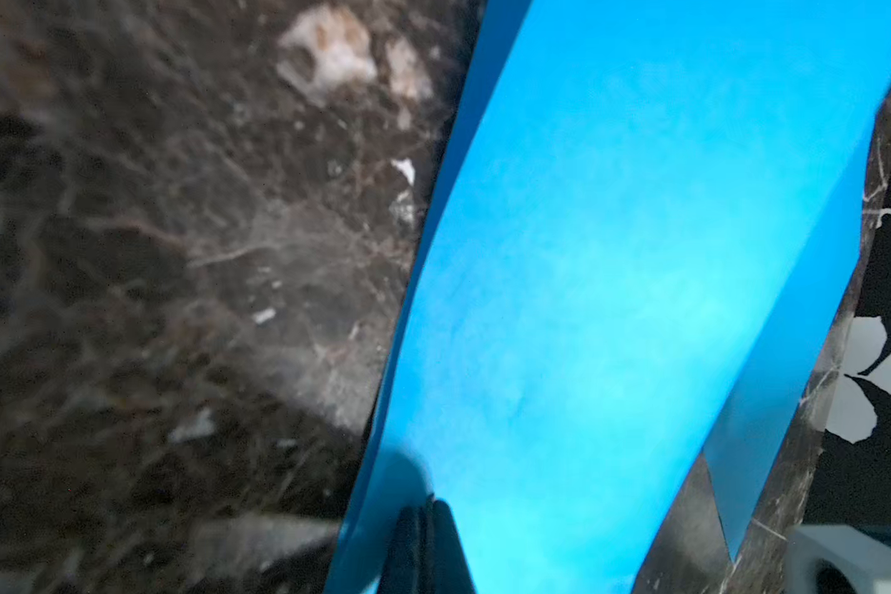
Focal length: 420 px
### How far is it from the fingertips to the blue paper near column 660, row 135? Don't use digits.
ninety-four millimetres

